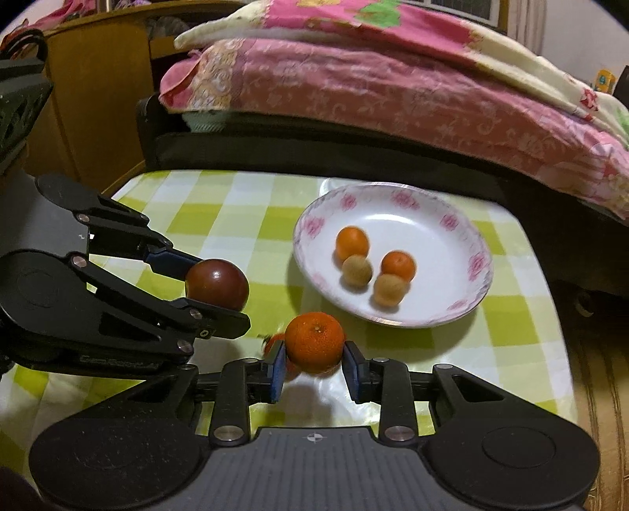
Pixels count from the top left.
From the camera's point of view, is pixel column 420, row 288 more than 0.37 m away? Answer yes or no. no
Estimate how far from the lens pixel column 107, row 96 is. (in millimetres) About 525 mm from the camera.
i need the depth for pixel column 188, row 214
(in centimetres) 31.7 cm or so.
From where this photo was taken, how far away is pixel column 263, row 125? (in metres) 0.357 m.
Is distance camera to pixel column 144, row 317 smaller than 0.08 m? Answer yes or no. no
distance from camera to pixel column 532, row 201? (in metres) The camera is 0.314 m from pixel column 532, row 201.
